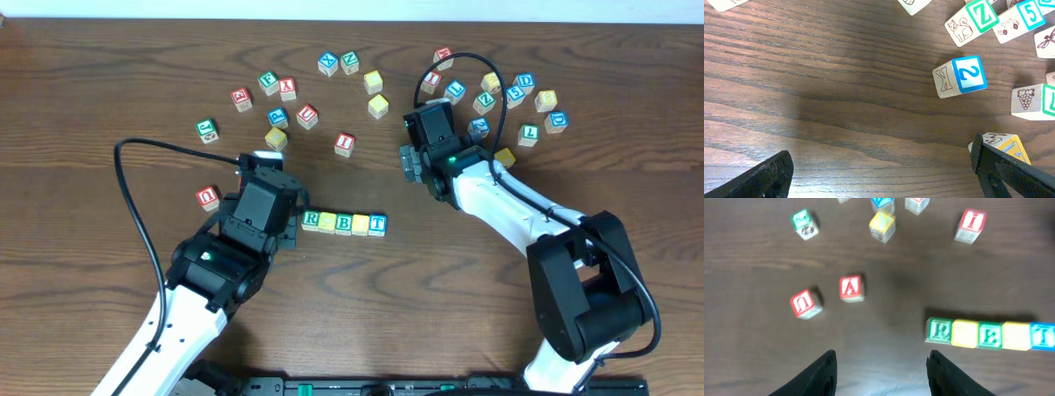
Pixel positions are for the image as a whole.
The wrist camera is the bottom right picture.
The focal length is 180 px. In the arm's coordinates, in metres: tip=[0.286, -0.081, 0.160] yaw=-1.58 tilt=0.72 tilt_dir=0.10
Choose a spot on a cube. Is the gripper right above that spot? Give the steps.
Cube: at (852, 288)
Spot straight below the gripper: (890, 350)
Gap right in the picture ≈ -0.055 m
Gap up in the picture ≈ 0.085 m
Picture right, in the arm's axes = (cos(yaw), sin(yaw)) = (cos(-1.58), sin(-1.58)) = (-0.009, -1.000)
Picture up, in the arm's axes = (-sin(yaw), cos(yaw)) = (1.000, -0.009)
Move = gap right * picture right + gap up * picture up = -0.055 * (-0.009, -1.000) + 0.085 * (1.000, -0.009) = (0.085, 0.054) m
Target = tip + move = (0.286, -0.081) + (0.085, 0.054) = (0.371, -0.027) m
Length of the move = sqrt(0.085^2 + 0.054^2) = 0.101 m
Lined up (within 0.02 m)? 0.101 >= 0.02, so no
